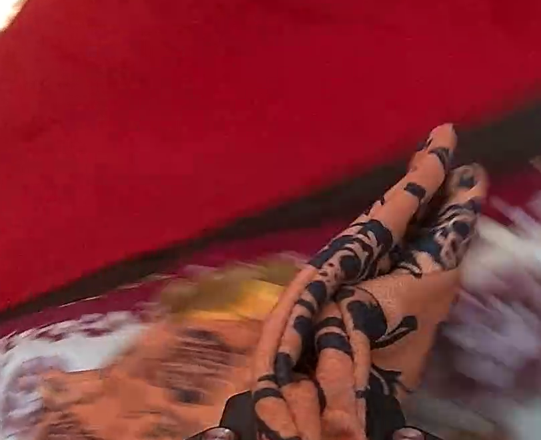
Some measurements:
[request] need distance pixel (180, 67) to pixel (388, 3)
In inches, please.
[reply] Around 10.6 inches, point to point.
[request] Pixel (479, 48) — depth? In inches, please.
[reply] I'd estimate 16.0 inches.
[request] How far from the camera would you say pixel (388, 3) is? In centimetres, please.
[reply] Around 42.7 centimetres.
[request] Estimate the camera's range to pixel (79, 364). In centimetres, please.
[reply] It's about 41.4 centimetres away.
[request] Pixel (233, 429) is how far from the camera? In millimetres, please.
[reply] I'd estimate 78 millimetres.
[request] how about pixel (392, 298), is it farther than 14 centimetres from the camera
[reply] No
